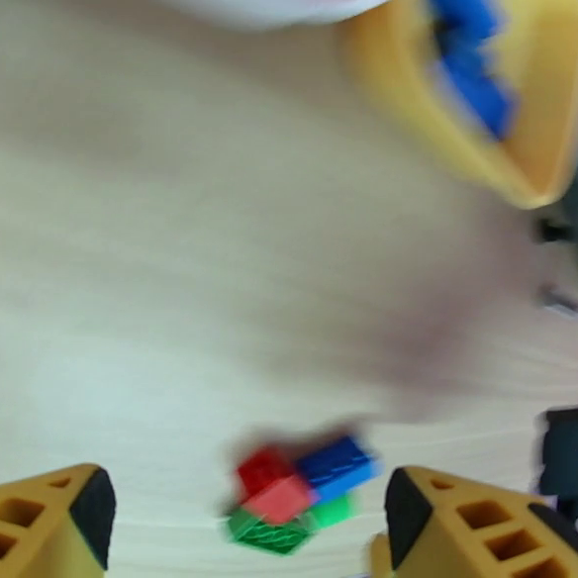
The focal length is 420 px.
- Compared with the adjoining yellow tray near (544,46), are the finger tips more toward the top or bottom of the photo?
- Bottom
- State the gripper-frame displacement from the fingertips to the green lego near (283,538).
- 1.0 inches right, 7.9 inches down and 3.5 inches forward
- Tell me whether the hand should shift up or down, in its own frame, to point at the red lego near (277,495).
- Down
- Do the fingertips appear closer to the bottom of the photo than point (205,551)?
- No
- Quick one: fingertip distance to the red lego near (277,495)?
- Approx. 6.3 inches
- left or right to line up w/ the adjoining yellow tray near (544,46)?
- Right
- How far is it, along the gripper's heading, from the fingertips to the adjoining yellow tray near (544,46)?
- Approx. 8.4 inches
